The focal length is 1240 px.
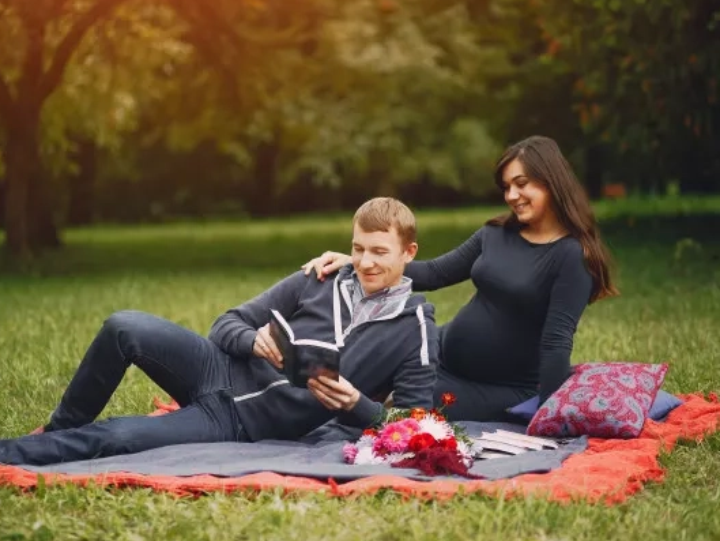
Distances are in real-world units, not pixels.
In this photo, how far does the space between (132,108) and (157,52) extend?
2.79 metres

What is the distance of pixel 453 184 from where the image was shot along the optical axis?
38.1 m

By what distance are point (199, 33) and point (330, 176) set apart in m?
16.2

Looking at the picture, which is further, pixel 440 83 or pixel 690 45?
pixel 440 83

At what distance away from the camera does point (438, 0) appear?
2541cm

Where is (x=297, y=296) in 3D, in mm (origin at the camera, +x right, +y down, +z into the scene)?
(-298, 123, 5900)

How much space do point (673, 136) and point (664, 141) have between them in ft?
1.03

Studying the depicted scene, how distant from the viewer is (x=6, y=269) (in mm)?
17699

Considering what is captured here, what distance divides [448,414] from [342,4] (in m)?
17.8

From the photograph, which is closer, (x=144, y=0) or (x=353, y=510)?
(x=353, y=510)

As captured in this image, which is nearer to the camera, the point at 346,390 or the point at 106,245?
the point at 346,390

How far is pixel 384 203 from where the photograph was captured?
561 centimetres

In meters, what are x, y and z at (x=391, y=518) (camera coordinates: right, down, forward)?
(0.11, 0.89, 4.47)

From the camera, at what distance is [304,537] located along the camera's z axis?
4248 millimetres

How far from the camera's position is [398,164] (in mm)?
34637

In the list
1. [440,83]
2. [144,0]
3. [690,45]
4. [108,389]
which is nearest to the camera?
[108,389]

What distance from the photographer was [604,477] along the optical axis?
16.5 feet

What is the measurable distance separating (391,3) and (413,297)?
1990 centimetres

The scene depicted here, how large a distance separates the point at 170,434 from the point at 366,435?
89 centimetres

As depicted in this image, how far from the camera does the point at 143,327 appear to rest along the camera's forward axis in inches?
216

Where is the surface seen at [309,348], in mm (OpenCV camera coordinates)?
(-207, 318, 5096)

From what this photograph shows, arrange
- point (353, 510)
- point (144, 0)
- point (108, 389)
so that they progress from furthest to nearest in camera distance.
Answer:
point (144, 0)
point (108, 389)
point (353, 510)

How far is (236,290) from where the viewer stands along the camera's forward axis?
1427cm
